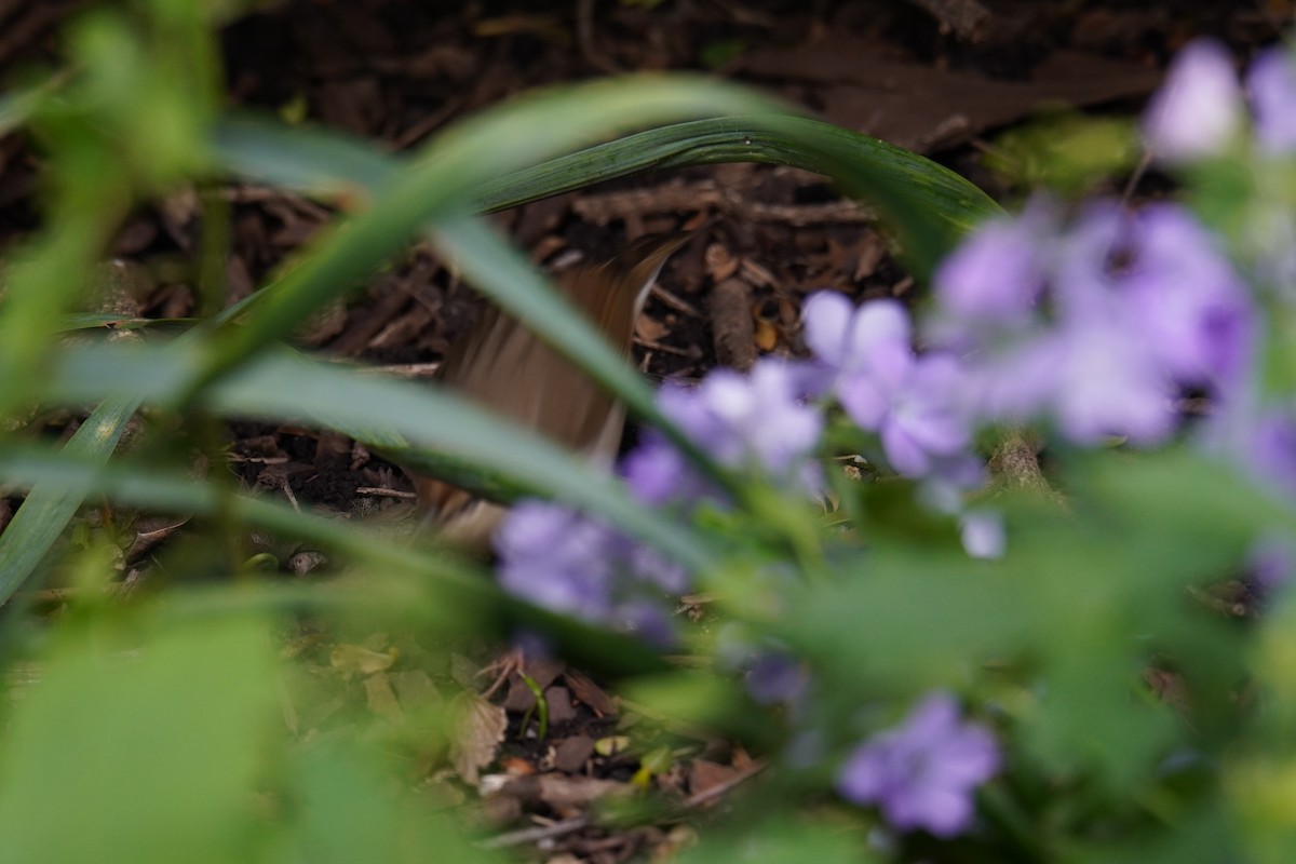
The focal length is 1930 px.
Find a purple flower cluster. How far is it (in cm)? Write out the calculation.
Position in the image: (1093, 318)
Edge pixels: (929, 323), (1253, 318)
Apparent size = √((1253 − 929)² + (323 − 318)²) = 324 px
True size ≈ 6.5 cm
Depth = focal length × true size / apparent size = 1930 × 6.5 / 324 = 38.7 cm
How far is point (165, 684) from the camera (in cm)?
37.6
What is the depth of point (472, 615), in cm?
43.9
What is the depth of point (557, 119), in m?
0.40
